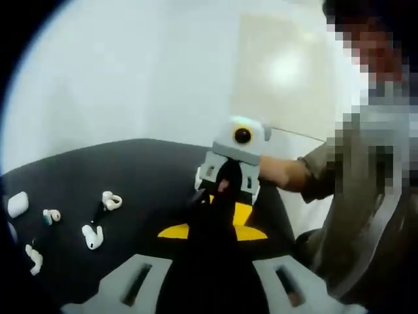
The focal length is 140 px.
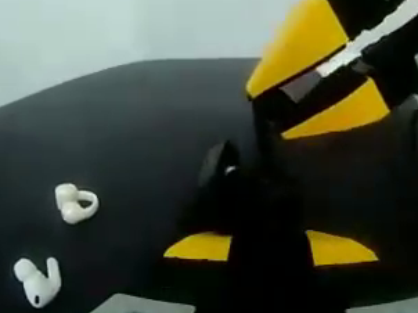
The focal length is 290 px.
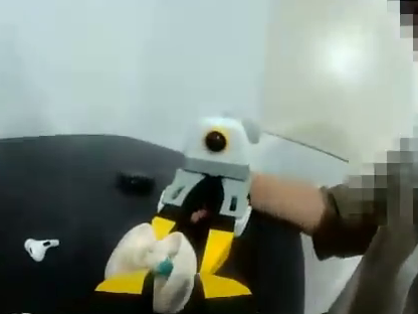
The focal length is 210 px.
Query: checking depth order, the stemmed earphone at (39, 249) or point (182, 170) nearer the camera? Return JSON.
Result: {"value": "stemmed earphone at (39, 249)"}
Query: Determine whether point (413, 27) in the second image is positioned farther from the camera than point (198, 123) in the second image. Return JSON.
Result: {"value": false}
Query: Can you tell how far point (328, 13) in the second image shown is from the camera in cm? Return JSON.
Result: {"value_cm": 8.9}
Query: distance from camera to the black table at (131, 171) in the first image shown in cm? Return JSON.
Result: {"value_cm": 25.5}
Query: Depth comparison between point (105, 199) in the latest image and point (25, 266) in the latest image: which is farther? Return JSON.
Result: {"value": "point (105, 199) in the latest image"}
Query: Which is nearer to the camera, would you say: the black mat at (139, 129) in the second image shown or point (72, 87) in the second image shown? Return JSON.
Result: {"value": "black mat at (139, 129) in the second image shown"}
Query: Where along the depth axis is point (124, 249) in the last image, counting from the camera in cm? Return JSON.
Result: {"value_cm": 12.8}
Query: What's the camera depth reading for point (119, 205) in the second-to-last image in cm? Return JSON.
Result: {"value_cm": 17.7}
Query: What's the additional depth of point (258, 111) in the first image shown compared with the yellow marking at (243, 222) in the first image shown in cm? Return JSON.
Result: {"value_cm": 48.3}
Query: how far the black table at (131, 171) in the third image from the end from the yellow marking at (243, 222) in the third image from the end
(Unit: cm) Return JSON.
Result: {"value_cm": 24.4}
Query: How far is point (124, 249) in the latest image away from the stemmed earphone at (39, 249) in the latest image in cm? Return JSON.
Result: {"value_cm": 6.8}
